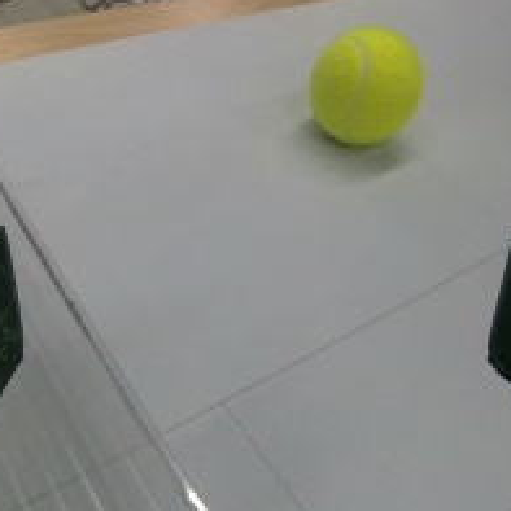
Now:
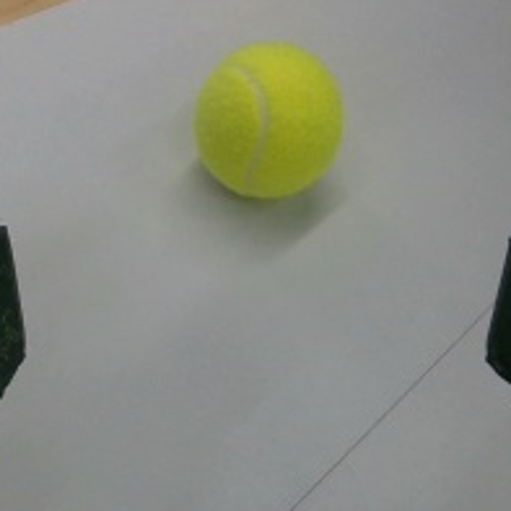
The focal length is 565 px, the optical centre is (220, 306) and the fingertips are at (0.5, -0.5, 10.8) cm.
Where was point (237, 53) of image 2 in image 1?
[350, 30]
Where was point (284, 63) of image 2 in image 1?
[383, 35]
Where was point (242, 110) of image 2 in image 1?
[349, 62]
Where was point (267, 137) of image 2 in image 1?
[365, 83]
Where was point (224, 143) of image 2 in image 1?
[333, 89]
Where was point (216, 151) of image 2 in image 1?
[326, 96]
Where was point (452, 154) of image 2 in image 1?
[510, 140]
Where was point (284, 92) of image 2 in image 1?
[381, 52]
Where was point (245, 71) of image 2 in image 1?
[354, 40]
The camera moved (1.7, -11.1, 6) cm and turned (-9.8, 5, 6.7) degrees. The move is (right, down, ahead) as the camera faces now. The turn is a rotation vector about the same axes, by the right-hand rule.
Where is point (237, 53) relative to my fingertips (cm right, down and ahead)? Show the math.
In image 1: (350, 30)
Lens distortion: small
Without the rotation = (350, 30) rotated by (9.8, -5, -6.7) degrees = (268, -109)
Parallax in y = -109 − 53 = -162 px
Pixels from centre = -109 − 306 = -415 px
Depth = (focal length × move down − pixels from centre × move ahead) / parallax = (565 × (-11.1) − (-415) × 6) / (-162) = (-6271.5 − (-2490)) / (-162) = -3781.5 / (-162) = 23.3 cm
Right of the camera = (x − centre x) × depth / focal length = (237 − 220) × 23.3 / 565 = 0.7 cm
Down from the camera = (y − centre y) × depth / focal length = (53 − 306) × 23.3 / 565 = -10.4 cm
Offset = (right, down, depth) − fingertips = (0.7, -10.4, 23.3) − (0.5, -0.5, 10.8) = (0.2, -9.9, 12.5) cm
Is that point where the fingertips would close? no
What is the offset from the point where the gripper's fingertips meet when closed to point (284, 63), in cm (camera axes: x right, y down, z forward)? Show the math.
In image 1: (383, 35)
Lens distortion: small
Without the rotation = (383, 35) rotated by (9.8, -5, -6.7) degrees = (304, -105)
Parallax in y = -105 − 63 = -168 px
Pixels from centre = -105 − 306 = -411 px
Depth = (focal length × move down − pixels from centre × move ahead) / parallax = (565 × (-11.1) − (-411) × 6) / (-168) = (-6271.5 − (-2466)) / (-168) = -3805.5 / (-168) = 22.7 cm
Right of the camera = (x − centre x) × depth / focal length = (284 − 220) × 22.7 / 565 = 2.6 cm
Down from the camera = (y − centre y) × depth / focal length = (63 − 306) × 22.7 / 565 = -9.8 cm
Offset = (right, down, depth) − fingertips = (2.6, -9.8, 22.7) − (0.5, -0.5, 10.8) = (2.1, -9.3, 11.9) cm
Is that point where the fingertips would close? no
